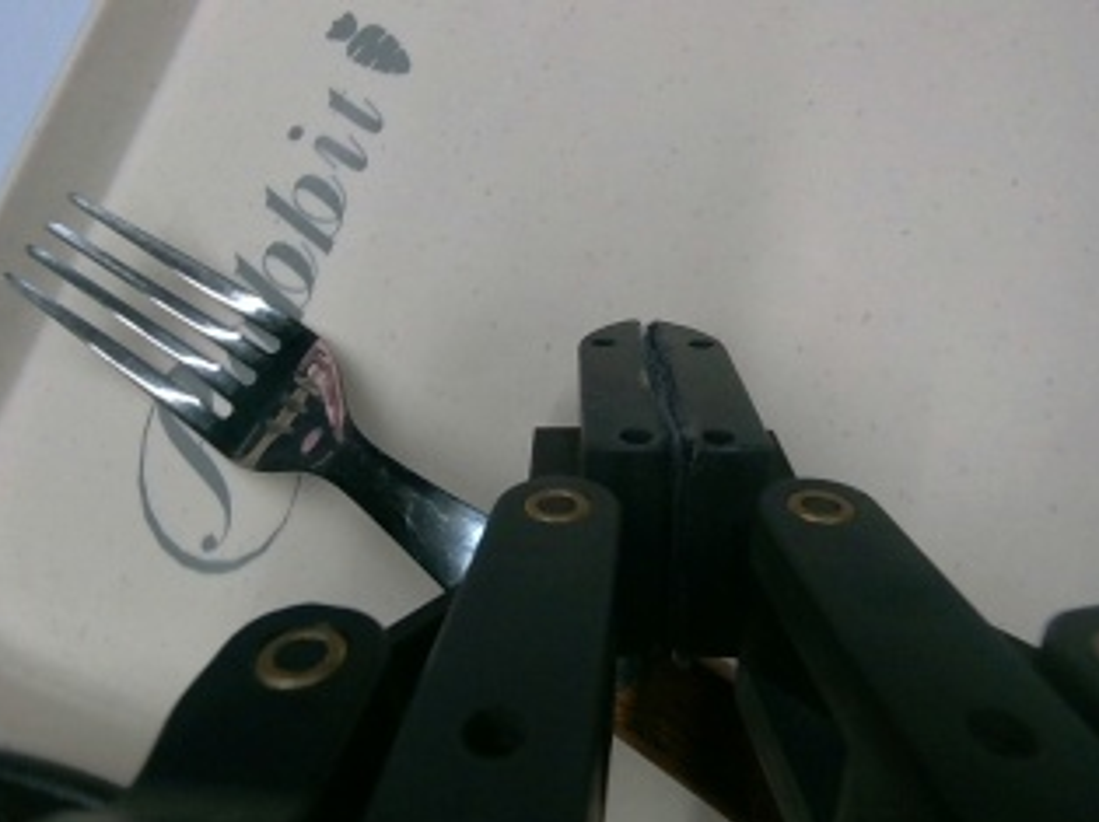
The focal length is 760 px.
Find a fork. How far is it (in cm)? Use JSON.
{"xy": [281, 428], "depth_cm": 11.8}
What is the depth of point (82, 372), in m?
0.129
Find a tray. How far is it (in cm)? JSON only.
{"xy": [978, 215], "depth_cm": 10.8}
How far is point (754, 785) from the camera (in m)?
0.081
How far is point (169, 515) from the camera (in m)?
0.119
